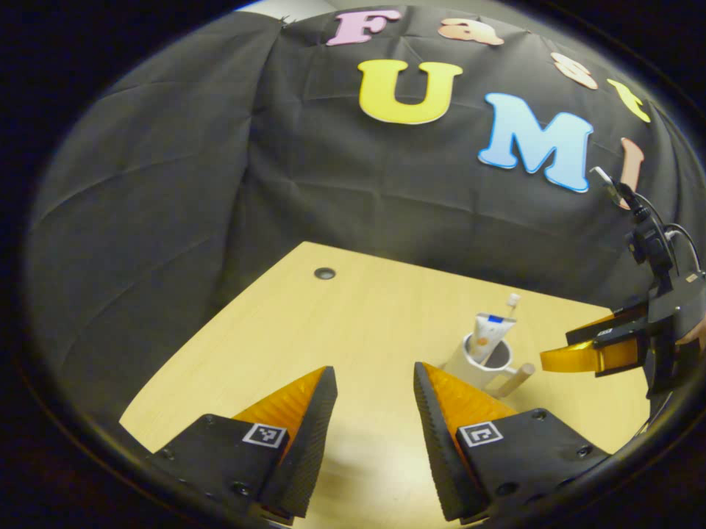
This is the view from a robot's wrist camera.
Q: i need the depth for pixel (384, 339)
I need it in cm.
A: It's 47.7 centimeters away.
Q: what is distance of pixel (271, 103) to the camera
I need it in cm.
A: 73.0 centimeters from the camera.
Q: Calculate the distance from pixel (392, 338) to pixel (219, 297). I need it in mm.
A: That's roughly 915 millimeters.
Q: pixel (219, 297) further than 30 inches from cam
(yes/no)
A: yes
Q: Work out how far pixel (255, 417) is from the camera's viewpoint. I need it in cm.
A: Somewhere near 7.9 centimeters.
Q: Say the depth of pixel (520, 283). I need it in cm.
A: Its depth is about 73.8 centimeters.
